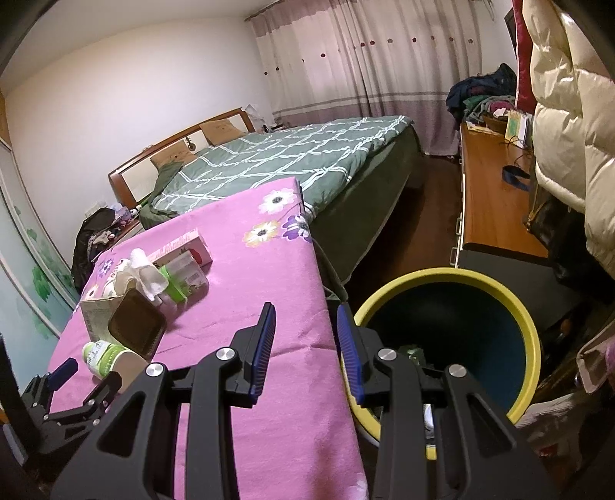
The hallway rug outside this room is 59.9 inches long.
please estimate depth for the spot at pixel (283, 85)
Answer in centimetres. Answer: 277 centimeters
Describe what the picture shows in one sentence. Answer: A robot gripper is in front of a table with a pink floral cover and assorted items on it, next to a round bin, with a bed and curtains in the background of a bedroom.
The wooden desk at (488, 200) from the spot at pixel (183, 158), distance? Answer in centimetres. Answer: 247 centimeters
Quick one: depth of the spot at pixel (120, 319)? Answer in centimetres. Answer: 20 centimeters
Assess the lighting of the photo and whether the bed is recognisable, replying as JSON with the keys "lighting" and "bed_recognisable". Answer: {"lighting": "bright", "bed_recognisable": true}
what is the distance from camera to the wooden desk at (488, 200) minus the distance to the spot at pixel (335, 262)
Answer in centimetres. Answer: -32 centimeters
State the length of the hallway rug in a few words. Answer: 59.9 inches
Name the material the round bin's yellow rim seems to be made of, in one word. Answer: Plastic
